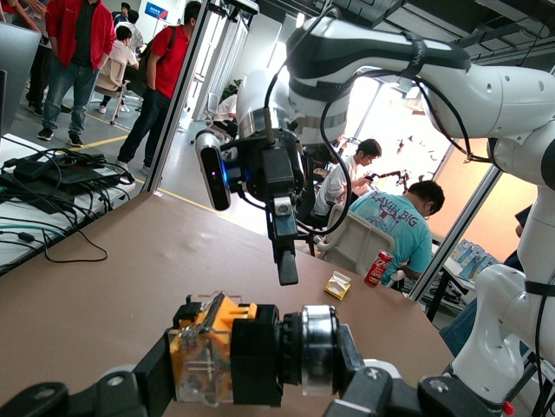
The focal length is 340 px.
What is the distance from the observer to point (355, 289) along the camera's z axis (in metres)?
1.339

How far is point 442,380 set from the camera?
4.14 inches

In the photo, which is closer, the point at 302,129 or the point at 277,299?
the point at 302,129

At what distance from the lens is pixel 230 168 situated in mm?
419

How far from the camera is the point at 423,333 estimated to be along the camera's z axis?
1229 mm

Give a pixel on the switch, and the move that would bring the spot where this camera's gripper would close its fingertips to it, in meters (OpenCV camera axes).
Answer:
(228, 348), offset (-0.009, -0.011, -0.038)

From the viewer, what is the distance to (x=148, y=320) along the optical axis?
2.298ft

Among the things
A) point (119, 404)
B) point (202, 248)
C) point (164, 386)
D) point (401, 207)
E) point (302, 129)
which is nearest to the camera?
point (119, 404)

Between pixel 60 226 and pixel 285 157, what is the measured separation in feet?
2.338

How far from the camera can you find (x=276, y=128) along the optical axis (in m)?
0.423

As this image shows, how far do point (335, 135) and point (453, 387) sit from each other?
446 millimetres

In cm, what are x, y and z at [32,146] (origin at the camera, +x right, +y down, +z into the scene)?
(-81.6, -21.7, 109.7)

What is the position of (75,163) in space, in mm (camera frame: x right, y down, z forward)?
(-645, -153, 1052)

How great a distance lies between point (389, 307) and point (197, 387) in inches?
51.28

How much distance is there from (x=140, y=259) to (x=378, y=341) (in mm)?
742

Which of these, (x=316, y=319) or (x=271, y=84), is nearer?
(x=316, y=319)

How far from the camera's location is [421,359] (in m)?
1.050

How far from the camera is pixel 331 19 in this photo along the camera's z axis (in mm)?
423
